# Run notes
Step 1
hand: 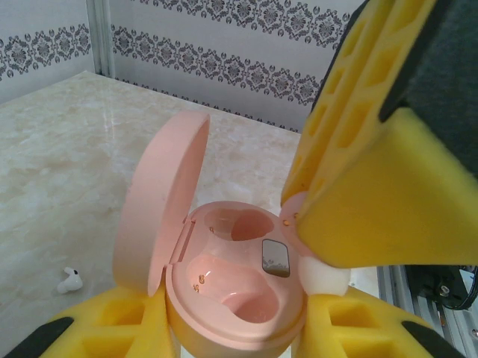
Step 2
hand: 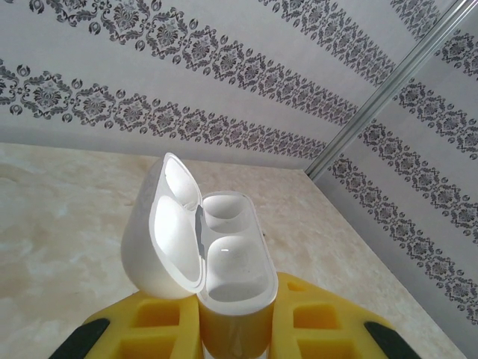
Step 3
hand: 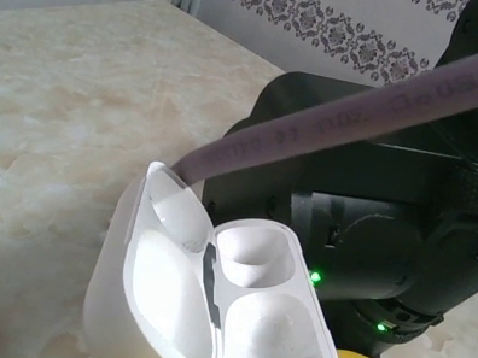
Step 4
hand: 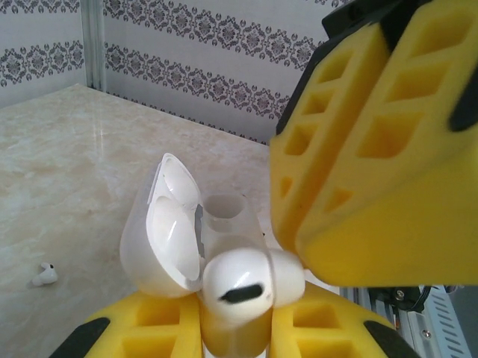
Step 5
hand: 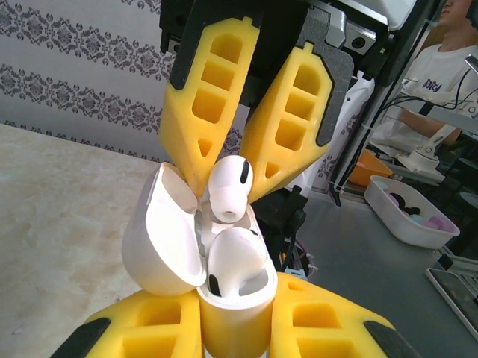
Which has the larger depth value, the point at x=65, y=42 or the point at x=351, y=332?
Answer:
From the camera's viewpoint, the farther of the point at x=65, y=42 and the point at x=351, y=332 is the point at x=65, y=42.
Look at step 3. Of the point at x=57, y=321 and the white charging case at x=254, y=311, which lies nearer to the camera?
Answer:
Of the point at x=57, y=321 and the white charging case at x=254, y=311, nearest the camera position is the white charging case at x=254, y=311.
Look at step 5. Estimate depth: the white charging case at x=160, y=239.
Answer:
The range from the camera to the white charging case at x=160, y=239 is 0.067 m.
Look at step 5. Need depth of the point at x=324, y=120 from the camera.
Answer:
The distance from the camera to the point at x=324, y=120 is 0.113 m.
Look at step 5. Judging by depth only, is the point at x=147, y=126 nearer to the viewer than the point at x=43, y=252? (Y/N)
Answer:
N
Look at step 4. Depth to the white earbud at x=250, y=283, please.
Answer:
In camera coordinates, the white earbud at x=250, y=283 has a depth of 0.061 m.
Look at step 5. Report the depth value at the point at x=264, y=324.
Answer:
By my estimate, the point at x=264, y=324 is 0.072 m from the camera.
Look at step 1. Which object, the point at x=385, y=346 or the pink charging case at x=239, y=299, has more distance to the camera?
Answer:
Given the point at x=385, y=346 and the pink charging case at x=239, y=299, the farther one from the lens is the pink charging case at x=239, y=299.
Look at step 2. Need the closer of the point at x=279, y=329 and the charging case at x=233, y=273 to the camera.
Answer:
Comparing the point at x=279, y=329 and the charging case at x=233, y=273, the smaller distance from the camera belongs to the point at x=279, y=329.
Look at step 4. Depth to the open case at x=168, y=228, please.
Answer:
The z-distance from the camera to the open case at x=168, y=228 is 0.075 m.
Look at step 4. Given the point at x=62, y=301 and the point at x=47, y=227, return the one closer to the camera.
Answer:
Weighing the point at x=62, y=301 against the point at x=47, y=227 for camera distance, the nearer is the point at x=62, y=301.
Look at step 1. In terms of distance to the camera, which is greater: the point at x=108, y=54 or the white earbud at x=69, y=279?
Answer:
Ranking the point at x=108, y=54 and the white earbud at x=69, y=279 by depth, the farther comes out as the point at x=108, y=54.
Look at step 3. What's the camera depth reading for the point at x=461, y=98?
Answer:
From the lens, the point at x=461, y=98 is about 0.075 m away.
